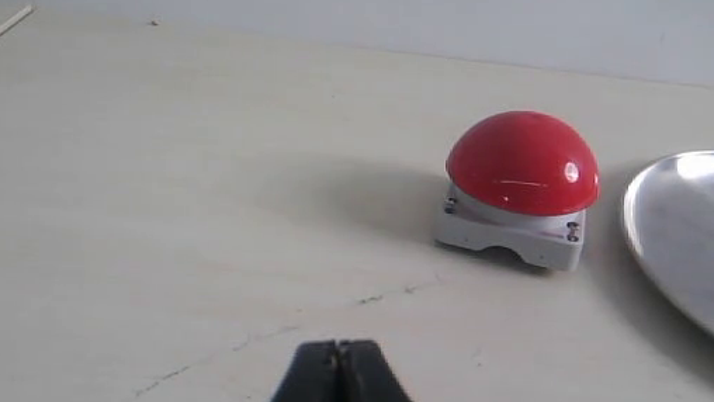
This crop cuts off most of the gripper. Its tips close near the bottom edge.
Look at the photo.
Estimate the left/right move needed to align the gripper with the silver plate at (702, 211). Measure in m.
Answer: 0.247 metres to the right
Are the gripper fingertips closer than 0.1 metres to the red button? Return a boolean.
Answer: False
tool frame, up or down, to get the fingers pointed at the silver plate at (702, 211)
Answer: Down
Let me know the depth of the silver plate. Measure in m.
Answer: About 0.465 metres
